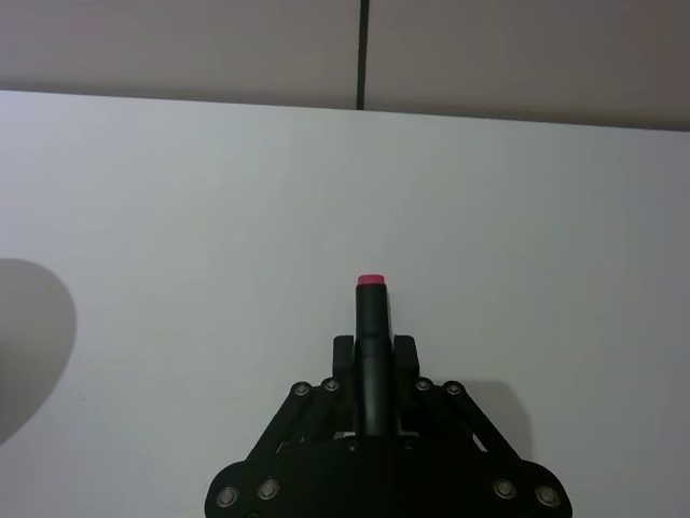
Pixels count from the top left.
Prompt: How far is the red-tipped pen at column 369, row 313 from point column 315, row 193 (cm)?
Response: About 8 centimetres.

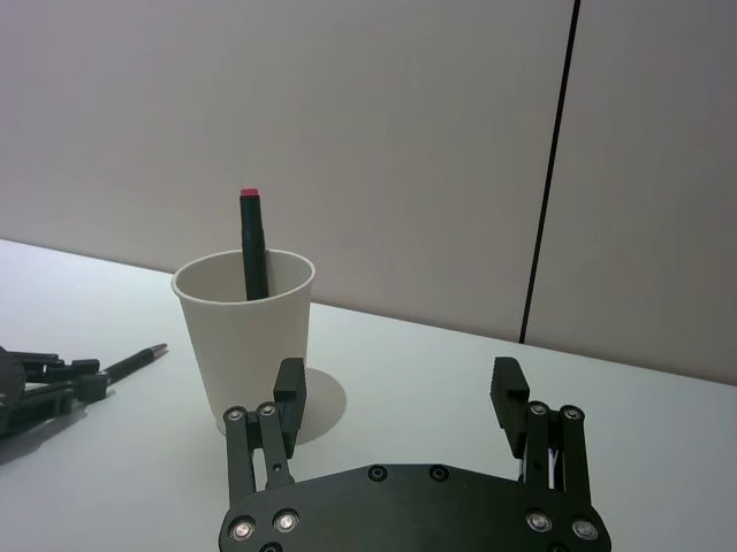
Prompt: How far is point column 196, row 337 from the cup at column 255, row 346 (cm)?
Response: About 4 centimetres.

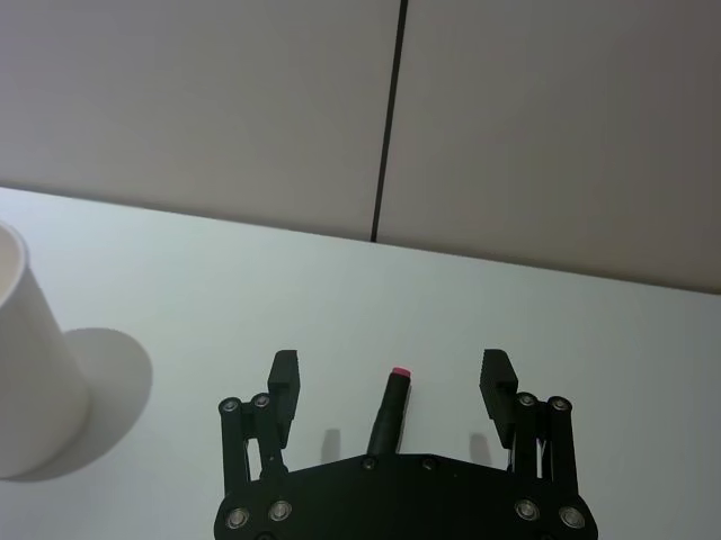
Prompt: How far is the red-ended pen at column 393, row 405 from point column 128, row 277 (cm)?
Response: About 21 centimetres.

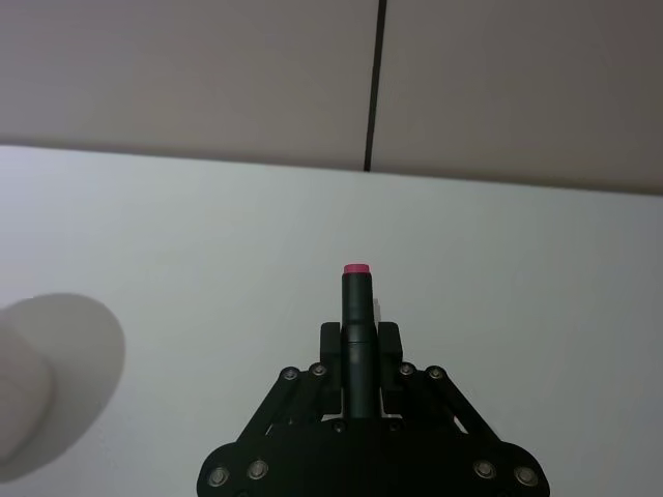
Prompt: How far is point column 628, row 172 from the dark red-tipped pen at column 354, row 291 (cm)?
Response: About 23 centimetres.

